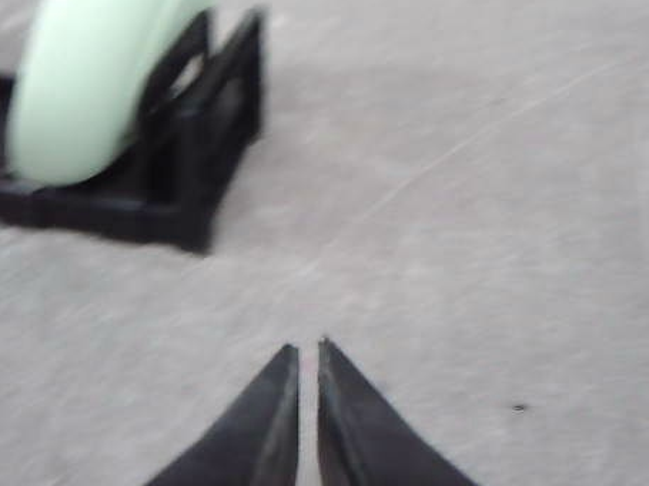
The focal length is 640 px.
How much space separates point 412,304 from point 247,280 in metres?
0.075

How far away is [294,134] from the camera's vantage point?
1.280 ft

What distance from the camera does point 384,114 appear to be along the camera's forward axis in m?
0.414

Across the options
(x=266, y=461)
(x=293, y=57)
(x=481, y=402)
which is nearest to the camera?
(x=266, y=461)

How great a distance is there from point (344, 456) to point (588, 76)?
45.1 centimetres

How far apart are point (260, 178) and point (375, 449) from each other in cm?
27.9

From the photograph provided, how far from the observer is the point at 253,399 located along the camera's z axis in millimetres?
101

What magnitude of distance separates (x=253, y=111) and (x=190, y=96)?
10.6 centimetres

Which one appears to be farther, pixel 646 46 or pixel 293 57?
pixel 646 46

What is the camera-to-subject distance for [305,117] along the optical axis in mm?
407

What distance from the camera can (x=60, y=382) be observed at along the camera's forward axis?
247mm

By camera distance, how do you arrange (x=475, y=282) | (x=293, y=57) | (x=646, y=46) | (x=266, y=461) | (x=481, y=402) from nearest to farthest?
(x=266, y=461)
(x=481, y=402)
(x=475, y=282)
(x=293, y=57)
(x=646, y=46)

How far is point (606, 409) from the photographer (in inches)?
9.98

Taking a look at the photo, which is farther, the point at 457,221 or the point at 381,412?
the point at 457,221

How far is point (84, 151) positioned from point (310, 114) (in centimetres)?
18.4

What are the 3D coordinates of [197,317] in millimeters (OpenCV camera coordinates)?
(-54, 32, 276)

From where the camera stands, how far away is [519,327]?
28.3 centimetres

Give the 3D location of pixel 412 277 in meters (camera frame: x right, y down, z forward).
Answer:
(0.041, 0.016, 0.303)

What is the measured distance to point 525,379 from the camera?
261 mm

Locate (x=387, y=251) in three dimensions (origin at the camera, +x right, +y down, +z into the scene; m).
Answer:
(0.030, 0.004, 0.315)

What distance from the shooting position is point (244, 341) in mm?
268

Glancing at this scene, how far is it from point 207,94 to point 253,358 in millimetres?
112

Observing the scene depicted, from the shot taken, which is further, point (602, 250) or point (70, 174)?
point (602, 250)
